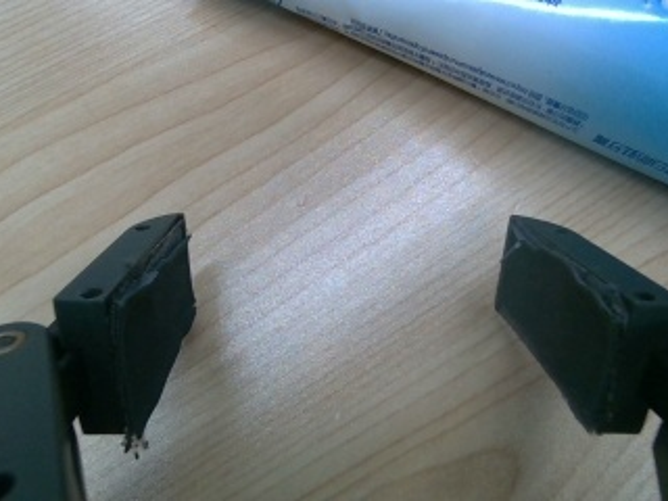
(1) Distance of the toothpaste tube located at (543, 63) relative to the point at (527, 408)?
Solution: 8.0 centimetres
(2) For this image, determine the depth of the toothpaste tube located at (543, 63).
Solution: 10.8 centimetres
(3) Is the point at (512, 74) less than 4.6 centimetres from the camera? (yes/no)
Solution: No
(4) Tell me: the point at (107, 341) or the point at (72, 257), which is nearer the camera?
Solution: The point at (107, 341)
